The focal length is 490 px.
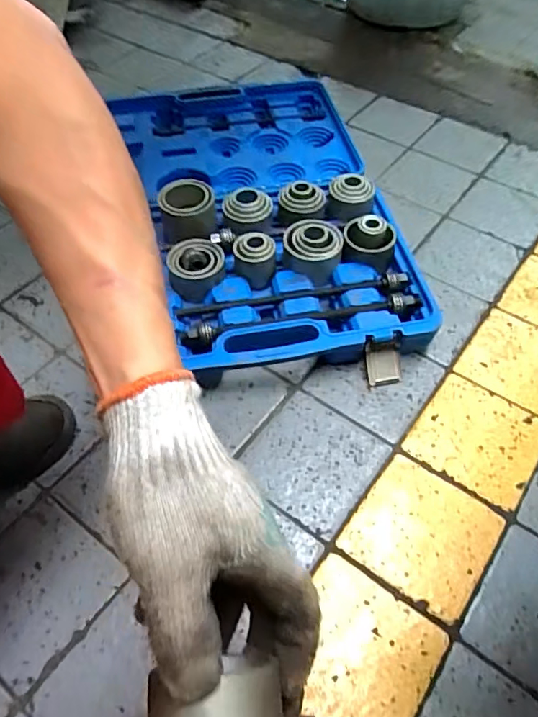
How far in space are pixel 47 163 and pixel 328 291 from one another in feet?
1.683

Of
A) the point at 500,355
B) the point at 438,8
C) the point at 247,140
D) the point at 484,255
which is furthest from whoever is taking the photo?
the point at 438,8

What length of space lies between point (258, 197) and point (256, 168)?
16.7 cm

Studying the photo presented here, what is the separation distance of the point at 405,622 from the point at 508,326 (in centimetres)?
45.5

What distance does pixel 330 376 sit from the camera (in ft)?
2.246

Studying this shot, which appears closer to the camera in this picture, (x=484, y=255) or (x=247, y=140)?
(x=484, y=255)

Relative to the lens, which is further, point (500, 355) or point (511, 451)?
point (500, 355)

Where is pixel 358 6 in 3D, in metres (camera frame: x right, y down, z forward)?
(0.233, -0.910, 1.338)

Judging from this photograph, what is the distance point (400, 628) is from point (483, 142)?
0.928 metres

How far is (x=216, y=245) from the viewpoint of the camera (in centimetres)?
75.9

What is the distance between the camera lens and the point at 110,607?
504mm

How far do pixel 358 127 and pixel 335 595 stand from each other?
94.1cm

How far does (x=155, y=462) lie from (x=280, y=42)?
4.622ft

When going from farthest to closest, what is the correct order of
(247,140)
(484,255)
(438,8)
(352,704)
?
1. (438,8)
2. (247,140)
3. (484,255)
4. (352,704)

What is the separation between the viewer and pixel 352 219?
791mm

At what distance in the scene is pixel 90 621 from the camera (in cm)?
49.6

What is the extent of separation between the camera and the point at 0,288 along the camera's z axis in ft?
2.644

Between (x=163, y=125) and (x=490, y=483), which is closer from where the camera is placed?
(x=490, y=483)

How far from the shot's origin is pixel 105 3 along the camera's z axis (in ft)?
4.818

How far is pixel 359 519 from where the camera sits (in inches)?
21.90

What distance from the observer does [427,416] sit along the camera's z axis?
25.19 inches

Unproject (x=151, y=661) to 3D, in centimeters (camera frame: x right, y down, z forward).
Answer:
(-11.8, 30.7, 47.2)

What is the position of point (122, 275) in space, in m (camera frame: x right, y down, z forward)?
(-0.077, -0.043, 0.262)
